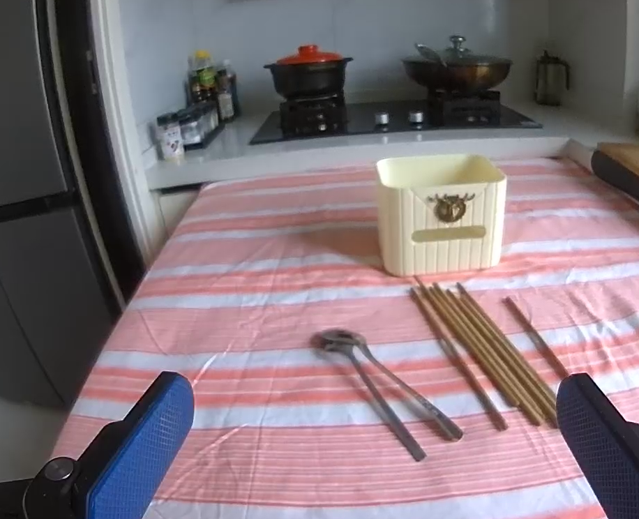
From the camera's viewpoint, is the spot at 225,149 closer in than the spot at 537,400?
No
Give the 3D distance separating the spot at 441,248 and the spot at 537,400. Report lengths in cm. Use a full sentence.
A string stretched from the spot at 441,248 to the spot at 537,400 would measure 24.3 cm.
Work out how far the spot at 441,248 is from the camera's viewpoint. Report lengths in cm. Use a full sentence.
The camera's distance to the spot at 441,248 comes out to 53.4 cm.
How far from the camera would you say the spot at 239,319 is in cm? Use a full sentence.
The estimated depth of the spot at 239,319 from the camera is 51.6 cm.
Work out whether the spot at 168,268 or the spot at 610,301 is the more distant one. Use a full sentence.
In this photo, of the spot at 168,268 and the spot at 610,301, the more distant one is the spot at 168,268.
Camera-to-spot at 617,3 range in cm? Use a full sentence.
The camera is separated from the spot at 617,3 by 80.6 cm.
